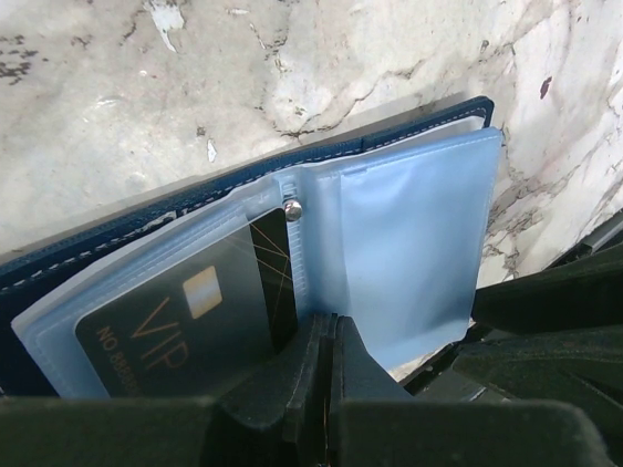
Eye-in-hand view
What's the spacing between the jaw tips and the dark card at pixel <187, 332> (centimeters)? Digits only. 6
